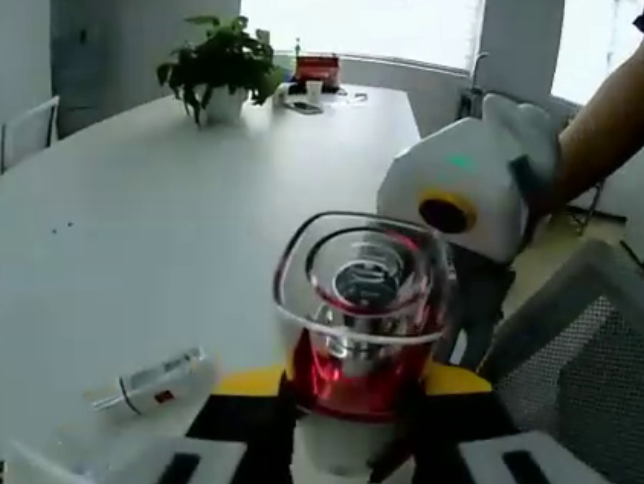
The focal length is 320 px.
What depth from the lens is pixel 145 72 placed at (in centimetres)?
224.5

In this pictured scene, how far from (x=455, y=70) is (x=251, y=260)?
2.262 metres

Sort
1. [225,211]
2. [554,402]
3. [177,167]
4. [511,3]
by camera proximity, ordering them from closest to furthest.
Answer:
1. [554,402]
2. [225,211]
3. [177,167]
4. [511,3]

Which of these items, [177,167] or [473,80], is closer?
[177,167]

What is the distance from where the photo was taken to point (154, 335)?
28.6cm

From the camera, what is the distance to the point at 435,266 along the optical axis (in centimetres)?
9.0

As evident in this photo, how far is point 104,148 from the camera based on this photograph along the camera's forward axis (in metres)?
0.731

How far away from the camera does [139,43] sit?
2.097m

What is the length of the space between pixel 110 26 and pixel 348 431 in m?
3.419

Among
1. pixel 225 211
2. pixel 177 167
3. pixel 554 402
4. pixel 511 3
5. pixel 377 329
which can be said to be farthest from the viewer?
pixel 511 3

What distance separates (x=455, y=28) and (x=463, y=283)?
7.917ft

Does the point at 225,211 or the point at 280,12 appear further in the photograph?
the point at 280,12

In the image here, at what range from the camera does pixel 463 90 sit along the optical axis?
1.974 m

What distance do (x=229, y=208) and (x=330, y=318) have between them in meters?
0.442

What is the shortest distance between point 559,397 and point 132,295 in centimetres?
44.1

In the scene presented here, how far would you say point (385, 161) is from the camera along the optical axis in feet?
2.303

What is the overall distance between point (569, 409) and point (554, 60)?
261.0 cm

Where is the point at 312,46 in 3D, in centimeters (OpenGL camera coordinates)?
(-10.2, 144.0, -207.7)

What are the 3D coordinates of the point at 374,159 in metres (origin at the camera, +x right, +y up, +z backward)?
(0.118, 0.186, -0.704)

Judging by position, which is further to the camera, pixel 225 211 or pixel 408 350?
pixel 225 211

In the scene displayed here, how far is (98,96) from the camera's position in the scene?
7.866 ft

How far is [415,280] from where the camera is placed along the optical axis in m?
0.087

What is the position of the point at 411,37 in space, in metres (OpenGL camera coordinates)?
(0.618, 1.466, -1.912)
